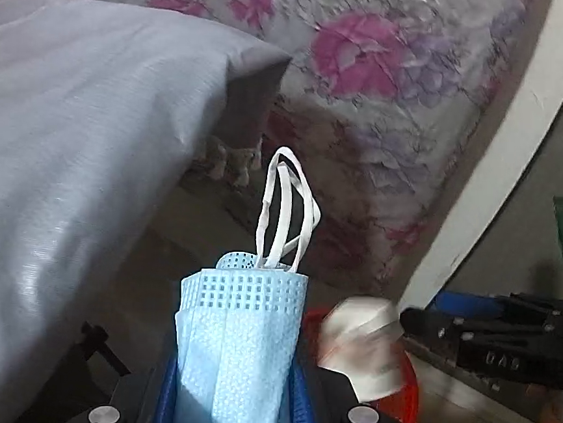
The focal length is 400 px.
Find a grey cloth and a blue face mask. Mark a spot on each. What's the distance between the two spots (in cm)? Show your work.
Grey cloth: pixel (15, 153), depth ≈ 17.9 cm
Blue face mask: pixel (239, 315), depth ≈ 9.8 cm
Difference across the image ≈ 12.9 cm
Depth difference = 17.9 - 9.8 = 8.1 cm
Distance = sqrt(difference across the image^2 + depth difference^2) = sqrt(12.9^2 + 8.1^2) = 15.2 cm
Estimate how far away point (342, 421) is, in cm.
7.5
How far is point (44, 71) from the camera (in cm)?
23.1
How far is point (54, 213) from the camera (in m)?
0.163
